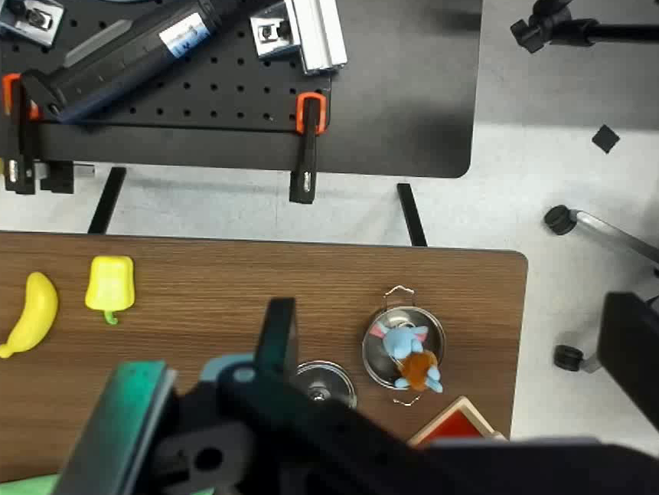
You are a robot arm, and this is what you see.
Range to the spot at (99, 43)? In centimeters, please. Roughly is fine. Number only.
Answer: 56
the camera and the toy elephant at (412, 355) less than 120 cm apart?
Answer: Yes.
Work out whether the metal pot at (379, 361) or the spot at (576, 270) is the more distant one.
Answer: spot at (576, 270)
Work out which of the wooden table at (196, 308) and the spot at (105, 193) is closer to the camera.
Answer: wooden table at (196, 308)
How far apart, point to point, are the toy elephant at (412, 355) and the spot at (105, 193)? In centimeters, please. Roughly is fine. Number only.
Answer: 83
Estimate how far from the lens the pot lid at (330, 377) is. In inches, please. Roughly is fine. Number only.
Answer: 26
